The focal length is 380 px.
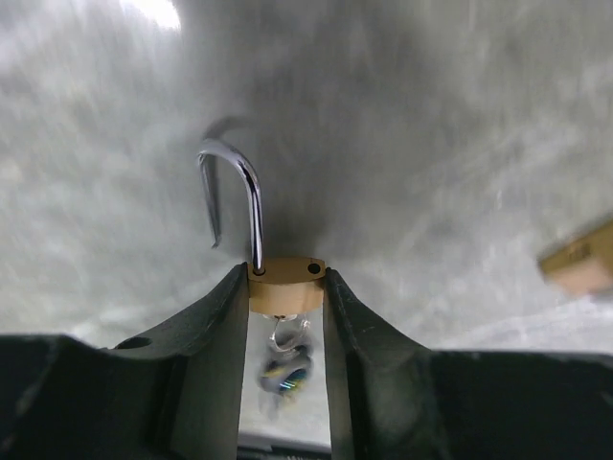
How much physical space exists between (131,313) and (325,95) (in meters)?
0.14

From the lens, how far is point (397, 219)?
0.488ft

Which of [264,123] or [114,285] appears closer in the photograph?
[264,123]

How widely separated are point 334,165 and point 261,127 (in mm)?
28

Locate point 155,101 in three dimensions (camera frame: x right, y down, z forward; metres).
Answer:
(-0.043, -0.038, 0.107)

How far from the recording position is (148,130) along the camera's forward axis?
11.4cm

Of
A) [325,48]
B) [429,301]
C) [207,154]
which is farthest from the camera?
[429,301]

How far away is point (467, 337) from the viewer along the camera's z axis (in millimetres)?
223

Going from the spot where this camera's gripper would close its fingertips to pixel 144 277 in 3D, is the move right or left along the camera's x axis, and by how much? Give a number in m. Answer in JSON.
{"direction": "left", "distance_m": 0.063}

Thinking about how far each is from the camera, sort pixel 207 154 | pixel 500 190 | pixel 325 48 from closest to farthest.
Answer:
pixel 325 48
pixel 207 154
pixel 500 190

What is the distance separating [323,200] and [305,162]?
0.060ft

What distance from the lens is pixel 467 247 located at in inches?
6.47

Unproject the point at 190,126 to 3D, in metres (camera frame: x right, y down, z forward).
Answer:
(-0.035, -0.032, 0.114)

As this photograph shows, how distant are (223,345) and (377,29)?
0.09 metres

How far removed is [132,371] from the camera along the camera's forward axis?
0.108 feet

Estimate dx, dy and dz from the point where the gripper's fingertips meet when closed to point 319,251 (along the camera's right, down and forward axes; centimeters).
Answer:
(1.2, -1.0, 0.9)

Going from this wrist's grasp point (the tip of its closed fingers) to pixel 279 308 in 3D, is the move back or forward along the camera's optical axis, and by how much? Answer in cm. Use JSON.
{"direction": "back", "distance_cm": 4.8}

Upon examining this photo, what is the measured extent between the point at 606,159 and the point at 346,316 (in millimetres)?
118

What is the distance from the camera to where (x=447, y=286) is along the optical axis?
18.4 cm

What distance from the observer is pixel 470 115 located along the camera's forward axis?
0.391 feet

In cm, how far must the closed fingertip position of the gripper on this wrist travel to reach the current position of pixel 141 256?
6.1

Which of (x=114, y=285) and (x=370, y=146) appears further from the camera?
(x=114, y=285)

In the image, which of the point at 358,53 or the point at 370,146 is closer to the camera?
the point at 358,53

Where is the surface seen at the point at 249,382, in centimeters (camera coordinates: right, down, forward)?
(-0.7, 2.0, 5.0)

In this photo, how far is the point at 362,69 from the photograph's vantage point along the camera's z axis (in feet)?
0.35

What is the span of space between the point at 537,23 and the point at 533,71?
0.01 metres

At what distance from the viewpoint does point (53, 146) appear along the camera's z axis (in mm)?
114
